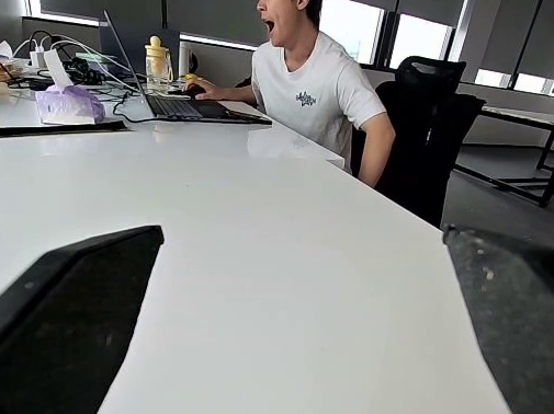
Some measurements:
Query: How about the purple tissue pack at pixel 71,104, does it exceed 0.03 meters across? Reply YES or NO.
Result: YES
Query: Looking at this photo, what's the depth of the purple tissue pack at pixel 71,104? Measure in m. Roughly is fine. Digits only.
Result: 0.63
